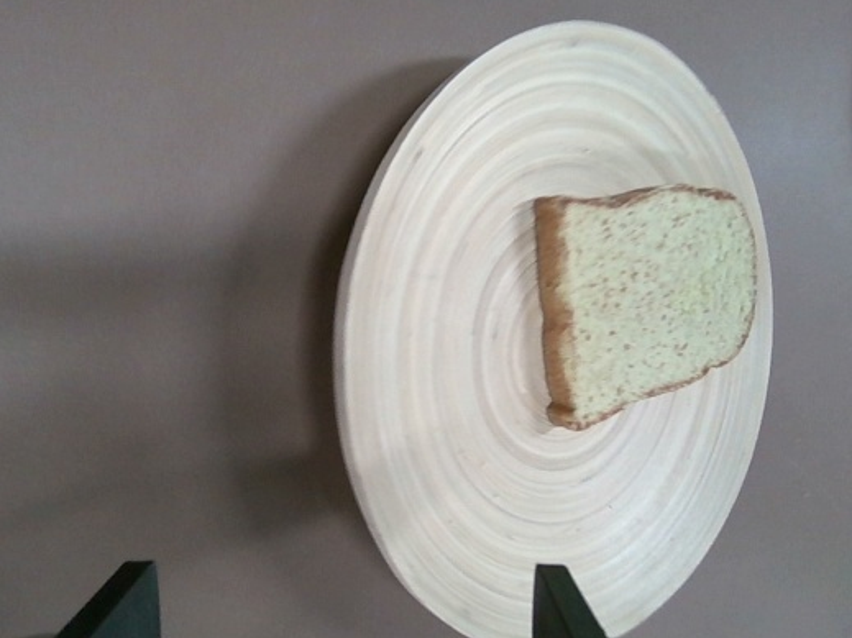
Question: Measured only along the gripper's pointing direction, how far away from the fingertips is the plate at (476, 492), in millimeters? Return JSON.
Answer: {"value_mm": 136}

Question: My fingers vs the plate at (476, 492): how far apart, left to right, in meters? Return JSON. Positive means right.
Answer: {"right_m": 0.053}

